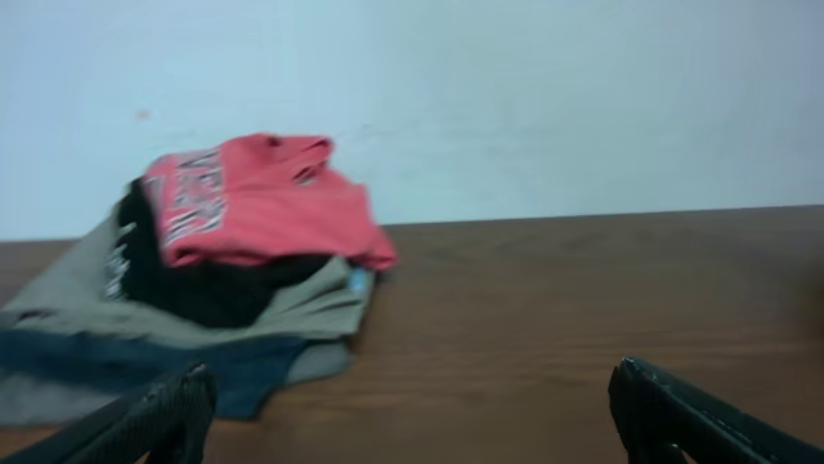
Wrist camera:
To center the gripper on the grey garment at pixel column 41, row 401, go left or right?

left

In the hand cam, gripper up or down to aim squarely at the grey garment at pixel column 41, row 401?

down

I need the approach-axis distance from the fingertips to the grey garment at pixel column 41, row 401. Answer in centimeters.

14.1 cm

